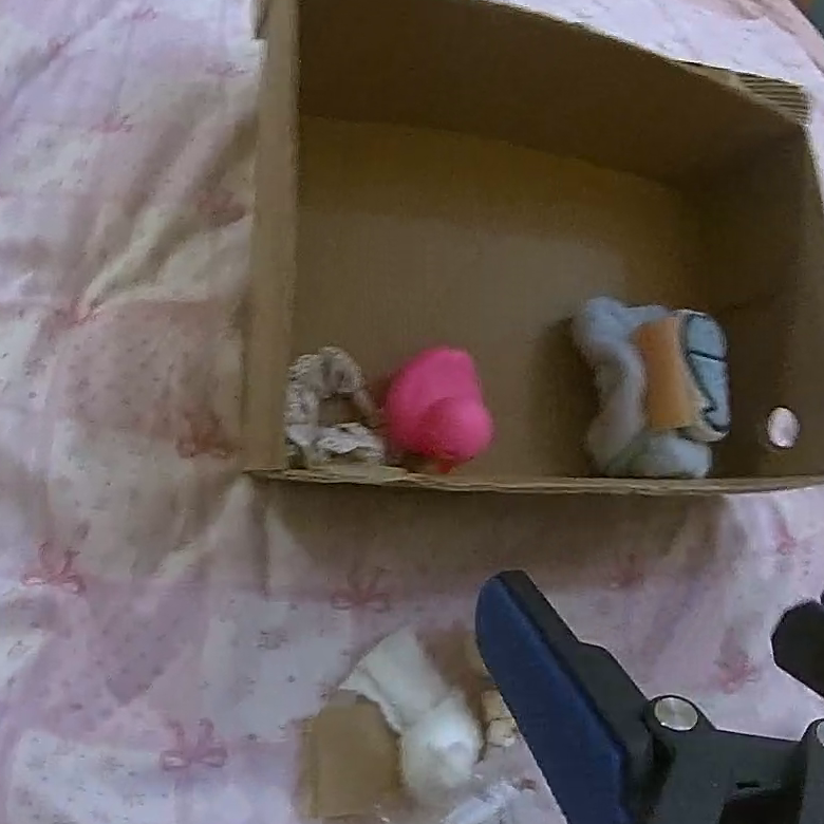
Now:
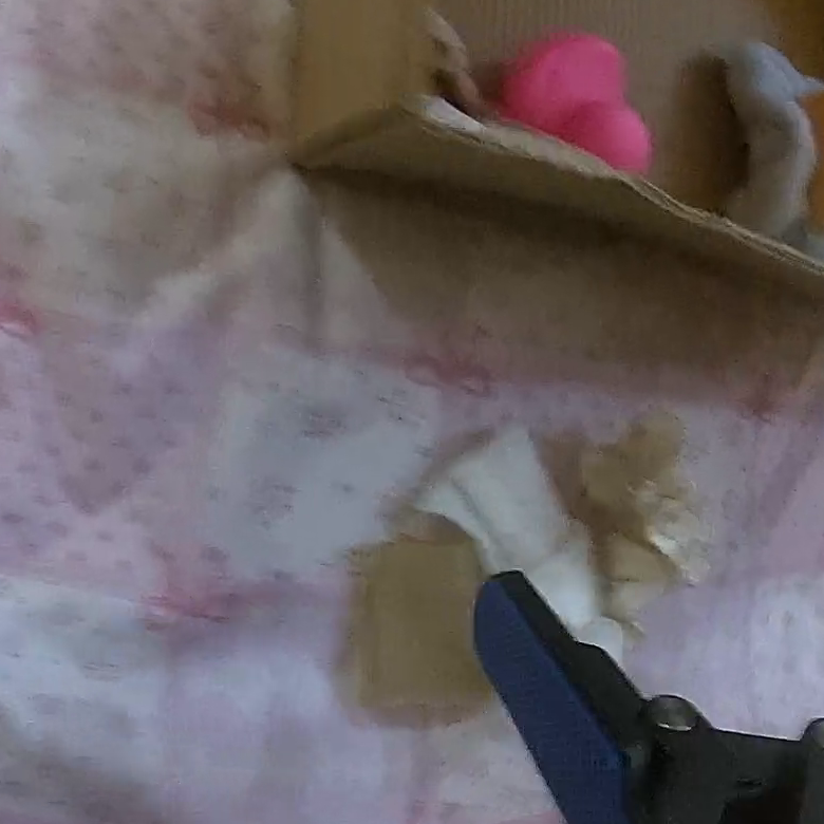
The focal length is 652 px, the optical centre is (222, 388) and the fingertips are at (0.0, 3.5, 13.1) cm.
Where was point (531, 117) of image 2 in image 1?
[406, 418]
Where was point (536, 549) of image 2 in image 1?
[422, 708]
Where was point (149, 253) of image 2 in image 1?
[156, 539]
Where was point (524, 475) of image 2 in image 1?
[413, 662]
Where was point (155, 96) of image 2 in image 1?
[153, 434]
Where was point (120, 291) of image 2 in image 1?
[140, 564]
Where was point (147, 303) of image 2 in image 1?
[156, 571]
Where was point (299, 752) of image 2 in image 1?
out of view
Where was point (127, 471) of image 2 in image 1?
[148, 674]
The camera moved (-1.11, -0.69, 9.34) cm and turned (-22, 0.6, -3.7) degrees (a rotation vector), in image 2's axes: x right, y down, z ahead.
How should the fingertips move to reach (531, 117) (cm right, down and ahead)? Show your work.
Same point in image 1: (406, 418)
Lens distortion: too large to triangulate
Depth by eye ≈ 15.5 cm
Right of the camera ≈ 8.6 cm
Down from the camera ≈ -7.5 cm
Offset = (right, down, depth) − fingertips = (8.6, -7.5, 15.5) − (0.0, 3.5, 13.1) = (8.6, -11.0, 2.4) cm
Between the fingers? no
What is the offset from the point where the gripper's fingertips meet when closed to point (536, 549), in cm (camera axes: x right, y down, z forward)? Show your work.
Same point in image 1: (422, 708)
Lens distortion: large, but it mostly cancels out here
With the camera's turn undone = (422, 708) rotated by (22, -0.6, 3.7) degrees = (383, 445)
Parallax in x = 383 − 536 = -153 px
Pixels from centre = 383 − 222 = 161 px
Depth = (focal length × move right − pixels from centre × move ahead) ÷ parallax = (652 × (-1.11) − 161 × 9.34) ÷ (-153) = (-723.72 − 1503.74) ÷ (-153) = -2227.46 ÷ (-153) = 14.6 cm
Right of the camera ≈ 7.9 cm
Down from the camera ≈ 4.0 cm
Offset = (right, down, depth) − fingertips = (7.9, 4.0, 14.6) − (0.0, 3.5, 13.1) = (7.9, 0.5, 1.5) cm
Between the fingers? no
